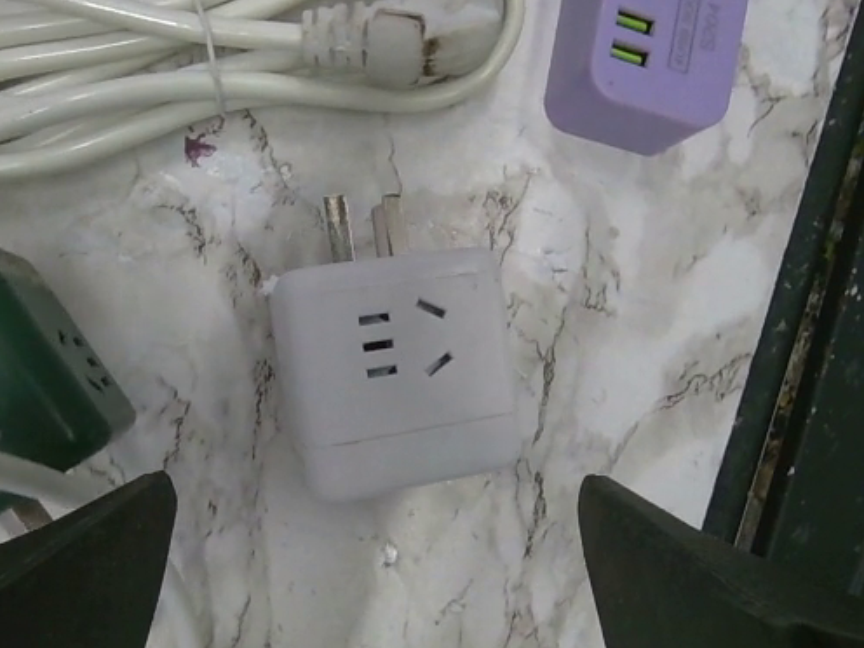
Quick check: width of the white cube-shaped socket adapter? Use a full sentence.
The physical width of the white cube-shaped socket adapter comes out to 2.2 in.
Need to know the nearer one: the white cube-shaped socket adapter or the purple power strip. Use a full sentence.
Looking at the white cube-shaped socket adapter and the purple power strip, the camera sits closer to the white cube-shaped socket adapter.
